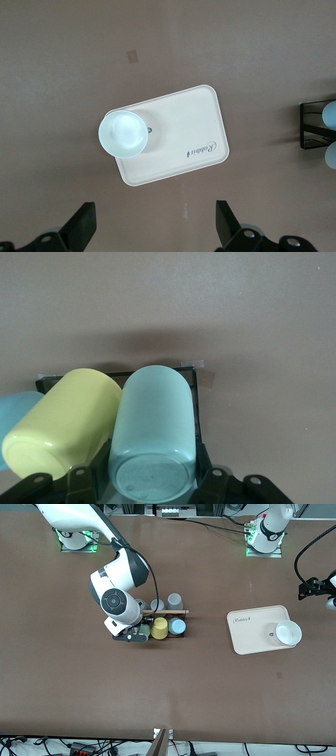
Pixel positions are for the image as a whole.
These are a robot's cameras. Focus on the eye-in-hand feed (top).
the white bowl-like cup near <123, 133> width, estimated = 0.121m
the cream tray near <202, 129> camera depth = 0.554m
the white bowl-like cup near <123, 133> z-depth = 0.530m
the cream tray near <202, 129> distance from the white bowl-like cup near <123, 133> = 0.210m
